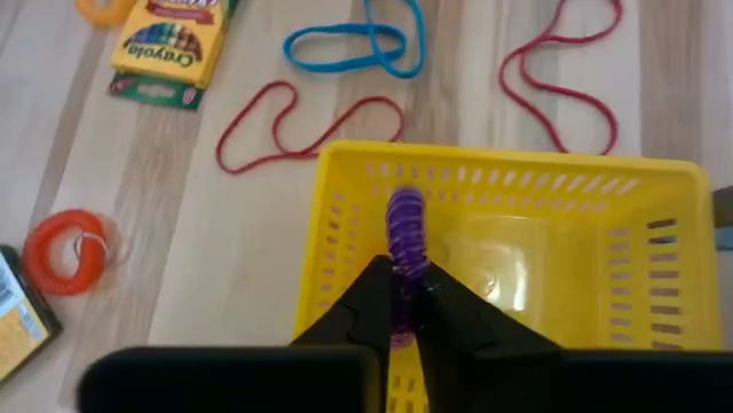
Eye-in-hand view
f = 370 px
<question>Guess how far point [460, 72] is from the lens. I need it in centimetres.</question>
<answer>22.5 cm</answer>
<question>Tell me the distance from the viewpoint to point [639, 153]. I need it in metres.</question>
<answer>0.200 m</answer>
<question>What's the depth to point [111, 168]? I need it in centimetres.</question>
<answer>24.2 cm</answer>
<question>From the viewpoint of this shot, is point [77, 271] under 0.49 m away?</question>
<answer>yes</answer>
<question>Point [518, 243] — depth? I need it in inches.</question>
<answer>7.7 in</answer>
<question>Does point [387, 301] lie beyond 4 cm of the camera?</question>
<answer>yes</answer>
